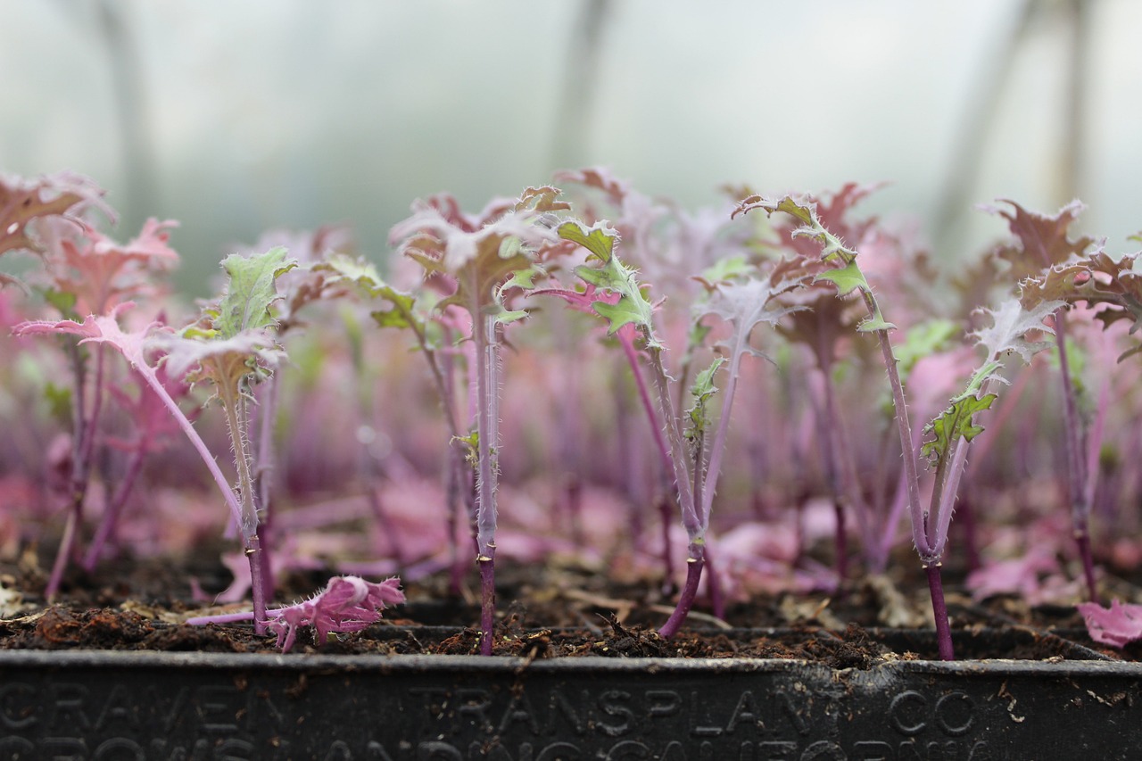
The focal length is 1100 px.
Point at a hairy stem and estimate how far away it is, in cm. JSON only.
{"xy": [485, 464], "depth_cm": 15.2}
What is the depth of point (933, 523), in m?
0.159
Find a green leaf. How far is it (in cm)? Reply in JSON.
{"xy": [612, 280], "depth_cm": 15.1}
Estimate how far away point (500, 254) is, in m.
0.142
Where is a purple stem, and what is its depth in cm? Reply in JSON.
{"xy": [1075, 459], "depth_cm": 18.4}
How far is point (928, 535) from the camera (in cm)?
16.0
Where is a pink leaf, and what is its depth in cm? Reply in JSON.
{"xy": [335, 609], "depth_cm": 14.7}
